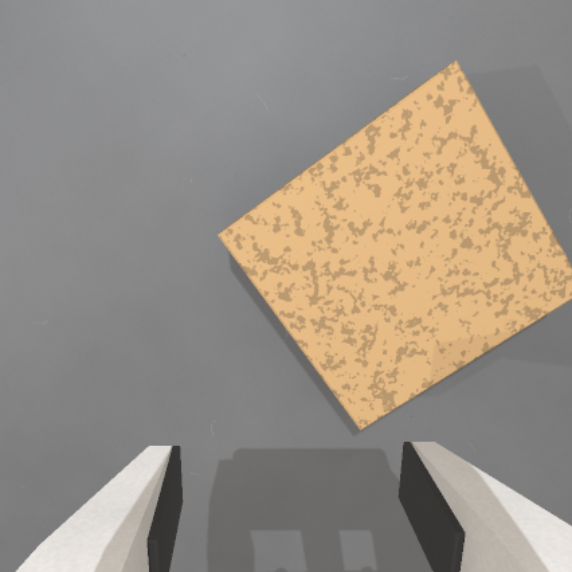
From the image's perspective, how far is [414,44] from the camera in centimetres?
17.8

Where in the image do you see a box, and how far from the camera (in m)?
[404, 250], 0.162 m

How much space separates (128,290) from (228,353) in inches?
1.86

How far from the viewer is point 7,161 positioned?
0.593ft

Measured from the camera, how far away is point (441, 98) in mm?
154

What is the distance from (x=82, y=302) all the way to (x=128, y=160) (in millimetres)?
58

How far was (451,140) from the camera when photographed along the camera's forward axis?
156 mm

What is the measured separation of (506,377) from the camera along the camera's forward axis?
20.4cm

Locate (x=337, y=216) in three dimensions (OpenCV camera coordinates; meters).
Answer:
(0.016, -0.022, 0.160)

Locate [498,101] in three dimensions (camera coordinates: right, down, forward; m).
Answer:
(0.076, -0.065, 0.183)

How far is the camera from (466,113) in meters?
0.155

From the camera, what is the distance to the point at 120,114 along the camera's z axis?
17.9 cm

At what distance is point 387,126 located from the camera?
15.5cm

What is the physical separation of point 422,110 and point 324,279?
0.059m

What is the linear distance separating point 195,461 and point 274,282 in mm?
95
